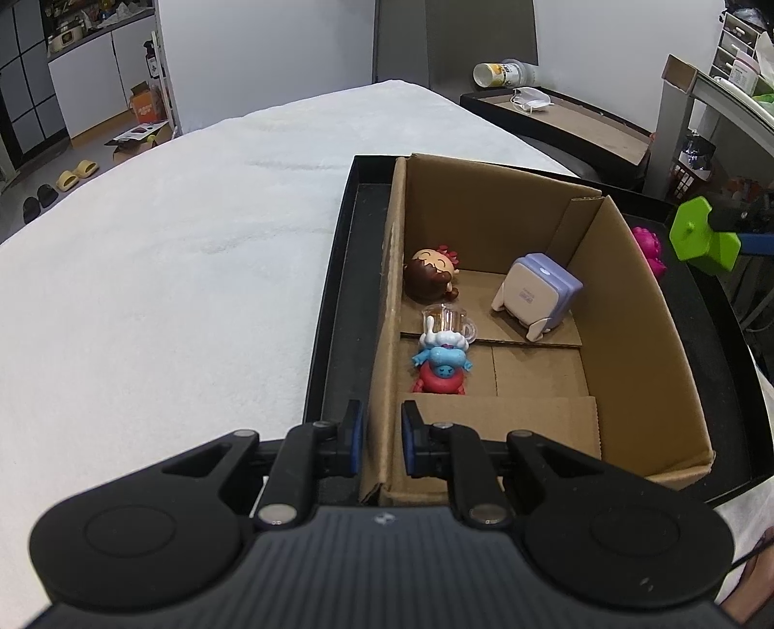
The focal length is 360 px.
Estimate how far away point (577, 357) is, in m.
0.25
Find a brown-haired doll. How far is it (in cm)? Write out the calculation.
Location: (428, 274)
Endpoints: (431, 249), (431, 301)
Size in the image = 301 - 249 = 52 px
Physical size ≈ 3.8 cm
Depth = focal length · physical size / size in the image = 360 · 3.8 / 52 = 26.3 cm
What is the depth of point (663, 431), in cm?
14.4
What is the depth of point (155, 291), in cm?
28.7
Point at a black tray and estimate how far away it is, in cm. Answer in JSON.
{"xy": [353, 328], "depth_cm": 26.4}
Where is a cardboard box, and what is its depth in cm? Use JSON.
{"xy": [605, 385], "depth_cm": 21.1}
